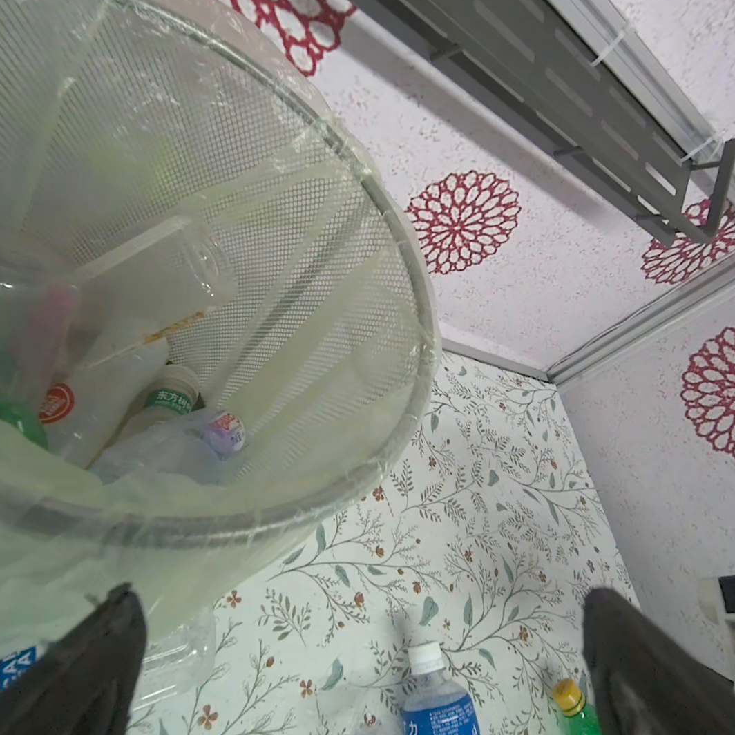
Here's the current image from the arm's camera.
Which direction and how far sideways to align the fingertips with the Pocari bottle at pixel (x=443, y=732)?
For the Pocari bottle at pixel (x=443, y=732): 5.4 centimetres to the right.
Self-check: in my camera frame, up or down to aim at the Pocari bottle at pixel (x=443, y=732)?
Down, as the camera sees it.
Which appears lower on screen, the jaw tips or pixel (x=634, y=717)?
Pixel (x=634, y=717) is lower in the image.
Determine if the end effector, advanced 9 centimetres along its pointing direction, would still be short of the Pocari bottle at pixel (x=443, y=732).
Yes.
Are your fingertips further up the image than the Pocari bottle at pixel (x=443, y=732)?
Yes.
